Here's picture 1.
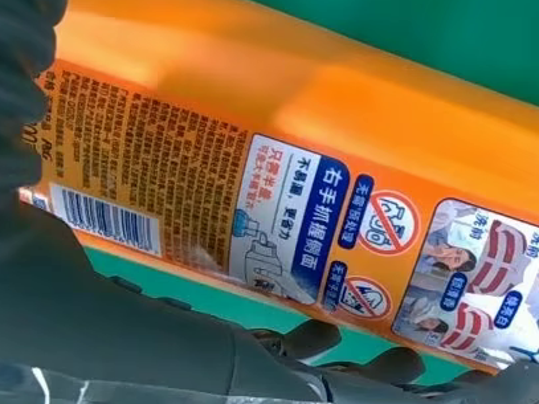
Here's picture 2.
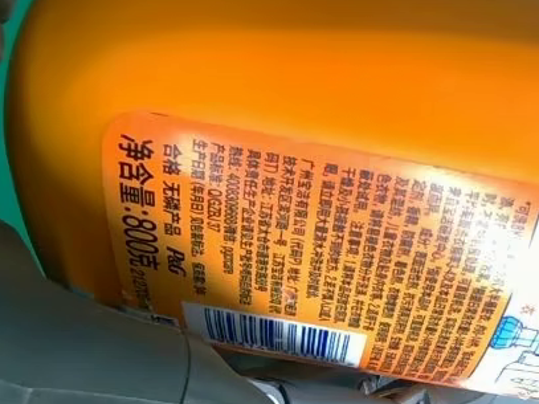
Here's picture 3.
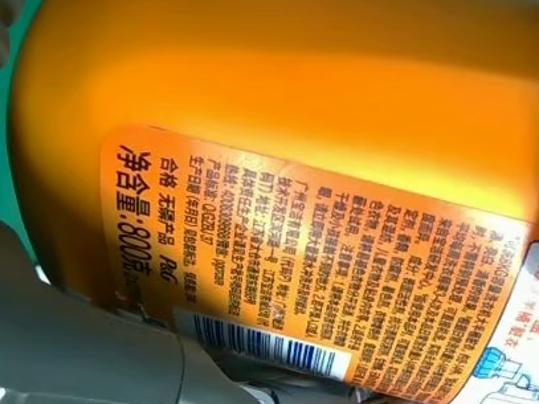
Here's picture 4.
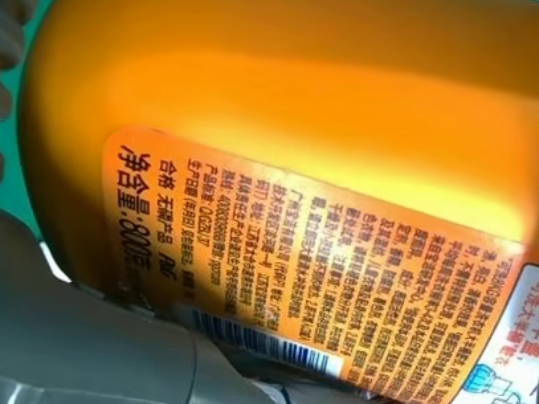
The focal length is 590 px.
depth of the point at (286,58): 3 inches
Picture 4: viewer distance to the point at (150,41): 3 inches
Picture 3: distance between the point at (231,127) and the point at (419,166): 1 inch
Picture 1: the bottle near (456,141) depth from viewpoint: 6 inches
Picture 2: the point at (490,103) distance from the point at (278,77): 1 inch
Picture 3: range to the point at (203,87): 3 inches
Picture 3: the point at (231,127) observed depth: 3 inches
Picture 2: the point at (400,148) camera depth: 3 inches
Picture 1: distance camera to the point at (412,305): 6 inches
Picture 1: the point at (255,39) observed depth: 6 inches
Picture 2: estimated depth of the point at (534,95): 3 inches
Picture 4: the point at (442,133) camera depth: 3 inches
